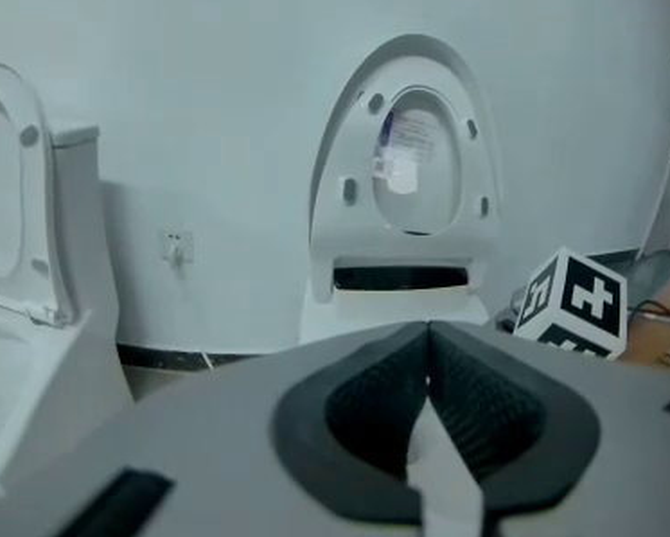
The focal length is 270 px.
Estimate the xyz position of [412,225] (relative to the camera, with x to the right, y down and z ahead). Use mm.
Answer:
(162, -89, 559)

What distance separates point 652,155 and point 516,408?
1838mm

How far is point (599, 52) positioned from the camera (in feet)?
1.436

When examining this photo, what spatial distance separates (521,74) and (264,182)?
2.457 feet

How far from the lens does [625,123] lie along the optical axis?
599 mm

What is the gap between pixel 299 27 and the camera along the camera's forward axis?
43.1cm

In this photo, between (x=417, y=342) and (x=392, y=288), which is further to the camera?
(x=392, y=288)

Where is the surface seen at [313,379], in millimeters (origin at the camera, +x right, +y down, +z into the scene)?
(-7, 32, 81)

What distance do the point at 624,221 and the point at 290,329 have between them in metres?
1.661

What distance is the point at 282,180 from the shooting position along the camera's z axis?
0.607 metres

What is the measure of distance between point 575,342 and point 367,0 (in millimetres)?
680

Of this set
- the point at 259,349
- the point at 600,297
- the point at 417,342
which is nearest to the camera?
the point at 417,342

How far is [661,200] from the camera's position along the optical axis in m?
0.908

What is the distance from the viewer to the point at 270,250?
695 mm

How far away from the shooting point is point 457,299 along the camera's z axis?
0.554 m

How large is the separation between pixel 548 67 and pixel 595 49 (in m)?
0.298

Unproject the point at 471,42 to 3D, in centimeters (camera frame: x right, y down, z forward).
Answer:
(30.4, -54.8, 44.7)

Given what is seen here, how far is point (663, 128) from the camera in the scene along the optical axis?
631 mm

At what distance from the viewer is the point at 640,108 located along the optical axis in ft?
1.848

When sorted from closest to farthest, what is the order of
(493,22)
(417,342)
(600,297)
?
1. (417,342)
2. (600,297)
3. (493,22)

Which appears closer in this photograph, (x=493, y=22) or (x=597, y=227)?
(x=493, y=22)

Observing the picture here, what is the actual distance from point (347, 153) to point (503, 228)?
0.624 m

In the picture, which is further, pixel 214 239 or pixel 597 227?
pixel 597 227
